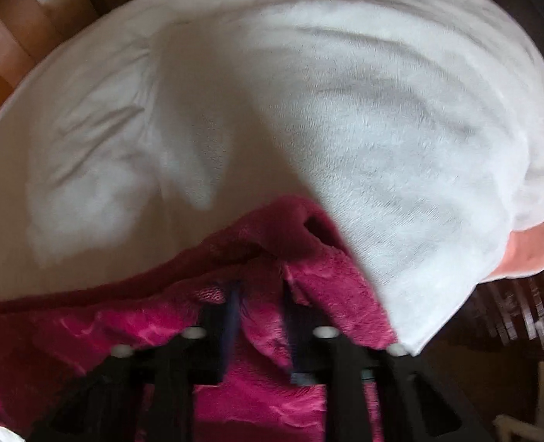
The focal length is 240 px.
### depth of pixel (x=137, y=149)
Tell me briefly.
About 208 millimetres.

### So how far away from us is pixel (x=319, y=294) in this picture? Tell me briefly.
Close to 101 millimetres.

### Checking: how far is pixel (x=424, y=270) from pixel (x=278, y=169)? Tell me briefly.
Just about 115 millimetres.

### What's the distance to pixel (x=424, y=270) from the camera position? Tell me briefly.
Close to 130 millimetres.

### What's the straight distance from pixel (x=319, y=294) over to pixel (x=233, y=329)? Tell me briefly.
About 40 millimetres.

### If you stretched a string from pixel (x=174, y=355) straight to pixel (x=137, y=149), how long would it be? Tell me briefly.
About 215 millimetres, straight-line.

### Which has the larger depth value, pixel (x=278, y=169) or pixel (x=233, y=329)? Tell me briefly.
Pixel (x=278, y=169), I'd say.

